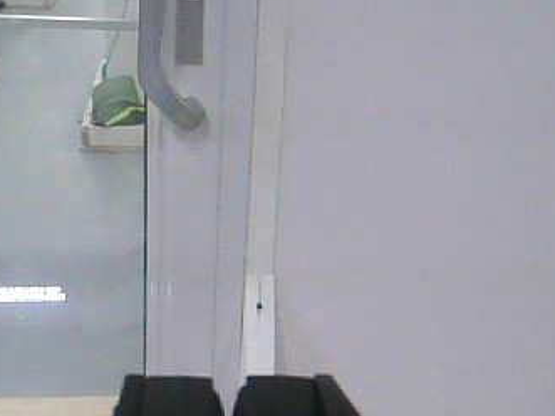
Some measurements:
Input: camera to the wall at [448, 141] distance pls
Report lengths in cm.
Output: About 87.8 cm.
